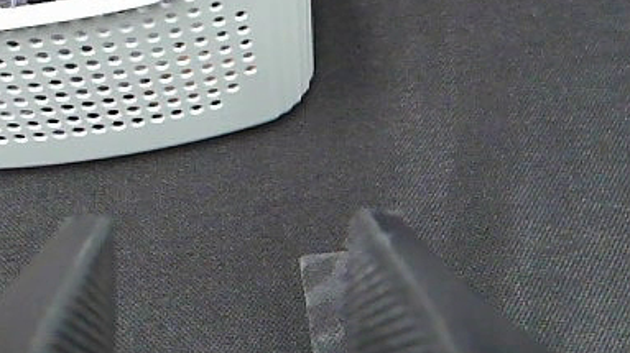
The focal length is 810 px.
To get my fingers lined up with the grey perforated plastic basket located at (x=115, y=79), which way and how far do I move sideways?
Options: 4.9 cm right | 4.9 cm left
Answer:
4.9 cm left
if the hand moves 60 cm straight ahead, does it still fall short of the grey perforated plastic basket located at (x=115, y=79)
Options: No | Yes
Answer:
No
